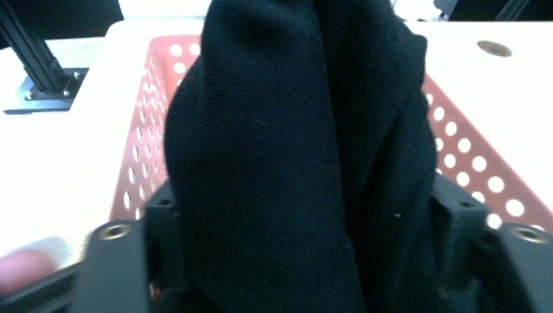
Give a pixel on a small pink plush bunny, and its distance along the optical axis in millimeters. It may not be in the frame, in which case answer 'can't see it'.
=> can't see it
